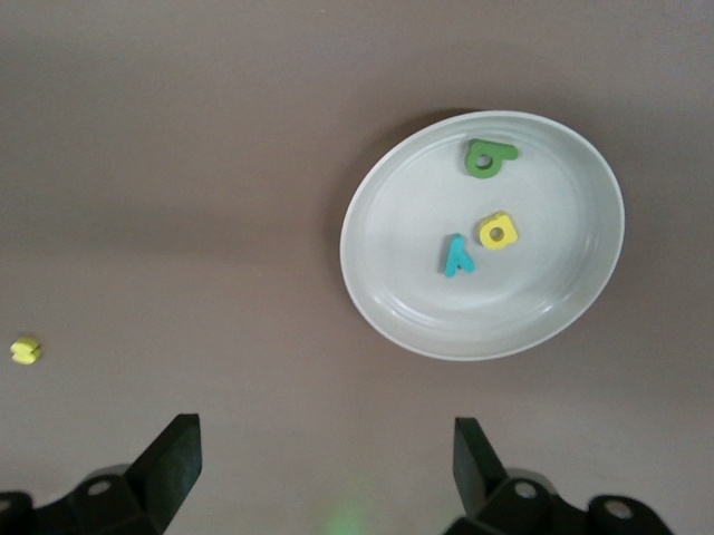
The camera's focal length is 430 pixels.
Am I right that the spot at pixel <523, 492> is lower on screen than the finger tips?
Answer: yes
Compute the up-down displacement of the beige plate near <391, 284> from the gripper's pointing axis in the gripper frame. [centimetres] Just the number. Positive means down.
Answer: -2.6
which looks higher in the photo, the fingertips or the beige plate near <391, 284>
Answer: the beige plate near <391, 284>
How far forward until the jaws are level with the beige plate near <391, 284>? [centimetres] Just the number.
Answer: 18.7
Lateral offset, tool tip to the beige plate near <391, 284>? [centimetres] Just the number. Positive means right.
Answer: +3.7
